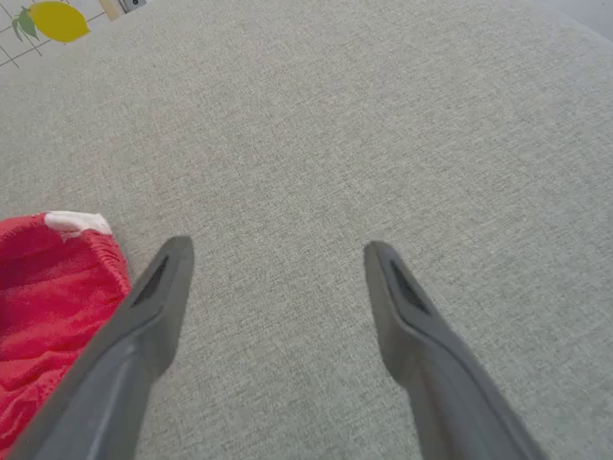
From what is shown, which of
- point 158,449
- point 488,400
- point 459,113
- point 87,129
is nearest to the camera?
point 488,400

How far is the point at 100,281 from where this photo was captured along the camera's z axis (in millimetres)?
182

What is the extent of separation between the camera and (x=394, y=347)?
9.0 centimetres

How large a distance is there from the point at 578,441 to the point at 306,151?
149mm

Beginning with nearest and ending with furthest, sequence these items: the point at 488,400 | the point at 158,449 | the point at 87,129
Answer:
1. the point at 488,400
2. the point at 158,449
3. the point at 87,129

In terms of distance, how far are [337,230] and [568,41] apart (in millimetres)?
164

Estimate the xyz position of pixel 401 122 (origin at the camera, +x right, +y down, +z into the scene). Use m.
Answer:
(0.046, -0.052, 0.214)

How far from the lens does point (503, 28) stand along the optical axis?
0.24 metres

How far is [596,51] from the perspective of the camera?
228 millimetres

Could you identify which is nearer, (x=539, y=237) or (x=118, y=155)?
(x=539, y=237)

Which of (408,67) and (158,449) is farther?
(408,67)

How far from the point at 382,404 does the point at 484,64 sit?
175mm

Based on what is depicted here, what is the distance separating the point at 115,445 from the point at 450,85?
0.21 m

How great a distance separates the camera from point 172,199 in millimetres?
209

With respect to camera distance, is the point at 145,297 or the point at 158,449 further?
the point at 158,449

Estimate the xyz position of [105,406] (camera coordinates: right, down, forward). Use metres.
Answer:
(-0.031, 0.028, 0.066)

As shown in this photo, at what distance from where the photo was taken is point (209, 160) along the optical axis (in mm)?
219

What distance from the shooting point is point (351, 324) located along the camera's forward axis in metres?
0.17

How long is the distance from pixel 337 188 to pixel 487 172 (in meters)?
0.06

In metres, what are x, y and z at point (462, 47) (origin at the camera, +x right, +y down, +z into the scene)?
(0.084, -0.098, 0.237)

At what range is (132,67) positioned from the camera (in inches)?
11.16

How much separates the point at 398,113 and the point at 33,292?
18.9 cm

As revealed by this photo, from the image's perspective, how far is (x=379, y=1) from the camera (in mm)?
274
